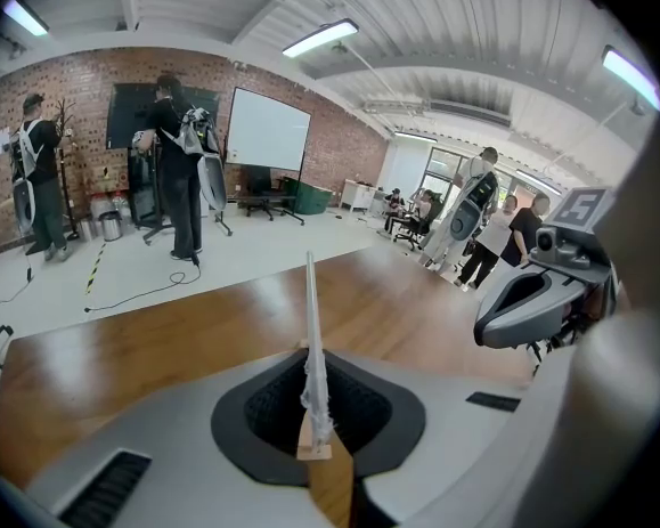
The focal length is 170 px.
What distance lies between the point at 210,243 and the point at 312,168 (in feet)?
9.69

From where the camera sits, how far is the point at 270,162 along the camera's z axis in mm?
2013

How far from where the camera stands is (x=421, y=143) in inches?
183.62

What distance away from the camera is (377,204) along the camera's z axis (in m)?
5.45

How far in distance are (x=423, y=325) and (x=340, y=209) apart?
4.64 m

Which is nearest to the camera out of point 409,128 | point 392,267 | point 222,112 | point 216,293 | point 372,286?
point 216,293

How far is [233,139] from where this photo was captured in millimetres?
1493

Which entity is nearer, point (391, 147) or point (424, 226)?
point (424, 226)

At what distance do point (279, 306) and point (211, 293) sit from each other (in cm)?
11.7

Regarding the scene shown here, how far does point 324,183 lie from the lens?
4.09m

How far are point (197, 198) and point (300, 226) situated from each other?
5.416 ft

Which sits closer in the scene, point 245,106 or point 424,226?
point 245,106

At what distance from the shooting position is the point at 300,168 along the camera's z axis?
2.43 m

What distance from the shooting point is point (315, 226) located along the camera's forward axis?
2909mm

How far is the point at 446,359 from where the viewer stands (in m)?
0.26

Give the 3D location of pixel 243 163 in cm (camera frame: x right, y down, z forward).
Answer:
(-102.2, -121.6, 173.4)

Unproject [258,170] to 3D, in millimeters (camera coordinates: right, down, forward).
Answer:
(-1057, -1413, 2252)
